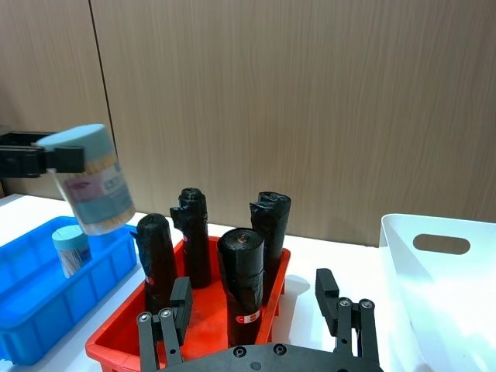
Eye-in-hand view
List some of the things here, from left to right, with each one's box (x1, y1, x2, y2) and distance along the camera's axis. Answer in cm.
- blue plastic basket: [0, 217, 136, 365], 36.2 cm
- red plastic bin: [86, 237, 291, 372], 34.0 cm
- black plastic bag roll: [131, 214, 177, 315], 34.6 cm
- black plastic bag roll: [170, 188, 211, 288], 44.3 cm
- black plastic bag roll: [218, 228, 264, 347], 30.4 cm
- black plastic bag roll: [250, 191, 291, 304], 41.1 cm
- white plastic basket: [380, 214, 496, 372], 44.8 cm

